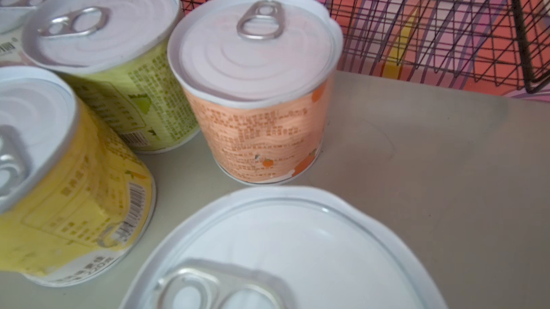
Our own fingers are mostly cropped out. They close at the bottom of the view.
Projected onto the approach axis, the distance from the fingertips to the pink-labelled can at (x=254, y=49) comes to 5 cm.
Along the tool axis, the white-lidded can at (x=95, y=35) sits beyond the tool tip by 7 cm.
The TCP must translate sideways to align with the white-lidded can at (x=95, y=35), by 9 cm left.
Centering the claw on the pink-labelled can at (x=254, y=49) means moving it 1 cm left and 9 cm up.
